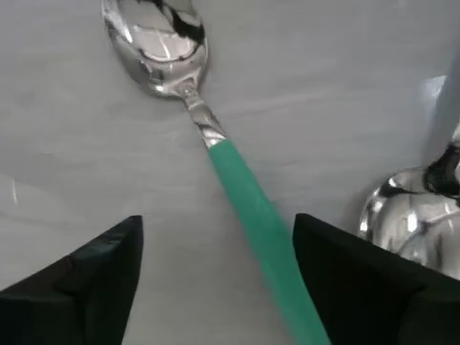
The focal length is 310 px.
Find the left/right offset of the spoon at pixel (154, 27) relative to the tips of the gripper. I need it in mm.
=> 24 mm left
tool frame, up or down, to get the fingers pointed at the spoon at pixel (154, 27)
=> up
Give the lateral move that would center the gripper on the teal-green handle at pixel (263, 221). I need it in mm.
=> 19 mm right
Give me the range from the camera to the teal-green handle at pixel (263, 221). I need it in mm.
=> 118 mm
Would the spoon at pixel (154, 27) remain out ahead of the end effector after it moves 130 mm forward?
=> no
